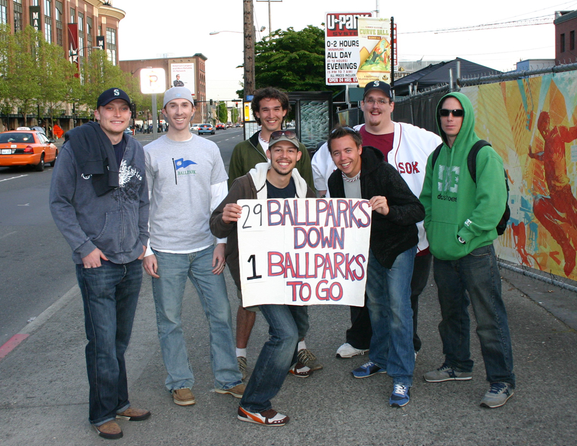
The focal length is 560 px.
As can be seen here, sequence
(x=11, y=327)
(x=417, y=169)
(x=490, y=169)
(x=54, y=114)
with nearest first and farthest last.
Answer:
1. (x=490, y=169)
2. (x=417, y=169)
3. (x=11, y=327)
4. (x=54, y=114)

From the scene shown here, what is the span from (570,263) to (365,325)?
5.90 feet

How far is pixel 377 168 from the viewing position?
12.1 feet

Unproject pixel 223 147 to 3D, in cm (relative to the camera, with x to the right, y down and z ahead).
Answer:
(-496, -578, 4301)

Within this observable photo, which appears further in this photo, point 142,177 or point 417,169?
point 417,169

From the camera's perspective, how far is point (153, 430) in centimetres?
349

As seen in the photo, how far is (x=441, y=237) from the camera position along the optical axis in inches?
147

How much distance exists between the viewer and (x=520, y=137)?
520 centimetres

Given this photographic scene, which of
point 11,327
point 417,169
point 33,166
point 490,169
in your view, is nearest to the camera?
point 490,169

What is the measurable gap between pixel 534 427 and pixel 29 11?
66.7m

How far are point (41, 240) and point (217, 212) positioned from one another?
24.6 feet

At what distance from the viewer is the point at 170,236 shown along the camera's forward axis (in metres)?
3.74

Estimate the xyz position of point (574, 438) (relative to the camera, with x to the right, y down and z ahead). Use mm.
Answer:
(1646, 1242, 3226)

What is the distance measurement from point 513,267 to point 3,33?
42415 millimetres

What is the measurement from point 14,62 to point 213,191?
139 feet

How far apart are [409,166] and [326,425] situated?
1942mm

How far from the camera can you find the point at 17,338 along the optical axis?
17.0 feet

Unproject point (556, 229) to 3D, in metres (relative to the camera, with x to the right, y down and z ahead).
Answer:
(2.31, 0.06, 4.82)

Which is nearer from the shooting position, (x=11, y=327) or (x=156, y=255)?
(x=156, y=255)

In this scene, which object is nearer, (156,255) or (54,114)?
(156,255)

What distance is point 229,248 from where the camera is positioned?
3.70 metres

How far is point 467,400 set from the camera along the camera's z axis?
3.77 meters

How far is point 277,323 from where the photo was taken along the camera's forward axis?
3460mm
